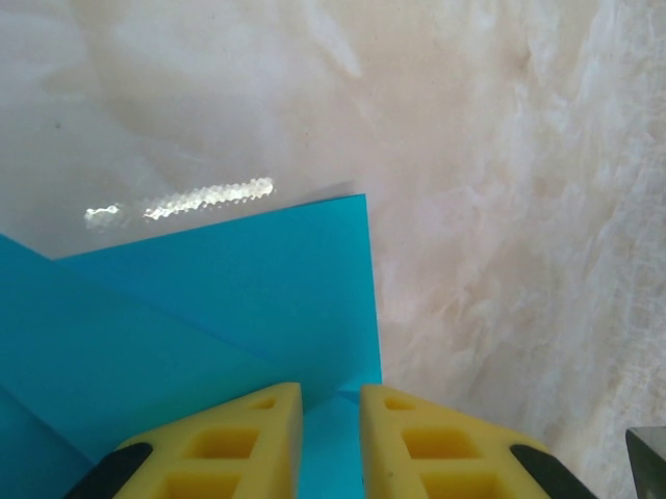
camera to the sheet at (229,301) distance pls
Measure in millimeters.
79 millimeters
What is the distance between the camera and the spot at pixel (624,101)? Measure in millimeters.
208 millimeters
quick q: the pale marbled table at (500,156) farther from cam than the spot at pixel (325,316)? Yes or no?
yes
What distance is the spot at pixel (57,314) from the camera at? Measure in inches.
2.4 inches
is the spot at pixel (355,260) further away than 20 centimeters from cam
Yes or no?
no
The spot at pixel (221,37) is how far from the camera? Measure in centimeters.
7.3 centimeters
